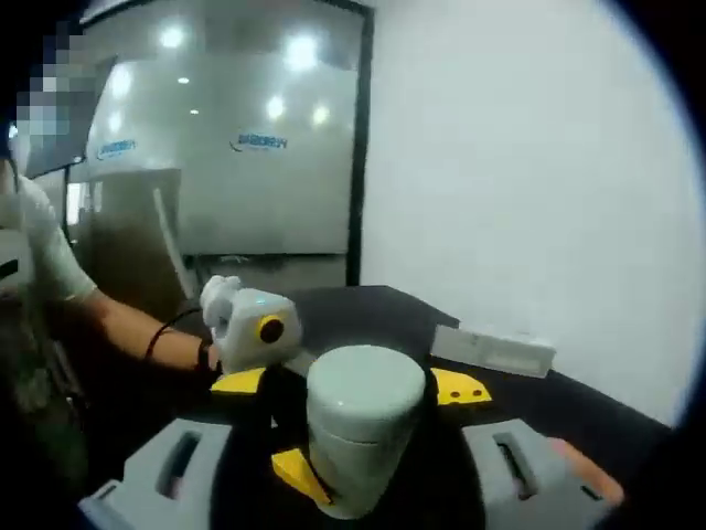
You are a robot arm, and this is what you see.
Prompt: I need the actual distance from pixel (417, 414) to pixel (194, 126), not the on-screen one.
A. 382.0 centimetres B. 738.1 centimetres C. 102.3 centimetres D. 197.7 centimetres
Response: C

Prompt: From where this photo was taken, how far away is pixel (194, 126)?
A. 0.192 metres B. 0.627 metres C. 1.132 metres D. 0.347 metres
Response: B

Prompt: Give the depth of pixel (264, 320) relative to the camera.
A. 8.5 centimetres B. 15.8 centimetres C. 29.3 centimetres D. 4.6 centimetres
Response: B

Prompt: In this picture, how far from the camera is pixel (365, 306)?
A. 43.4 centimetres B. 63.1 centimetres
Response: B

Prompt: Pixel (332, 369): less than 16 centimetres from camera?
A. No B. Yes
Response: B

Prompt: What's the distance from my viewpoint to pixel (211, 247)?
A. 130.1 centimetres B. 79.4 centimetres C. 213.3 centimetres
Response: B

